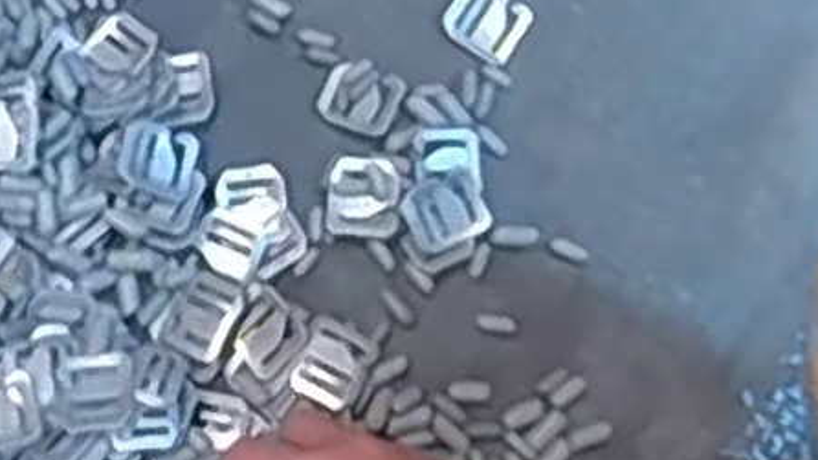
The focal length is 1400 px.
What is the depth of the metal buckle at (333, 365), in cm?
59.3
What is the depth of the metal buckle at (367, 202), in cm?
61.7
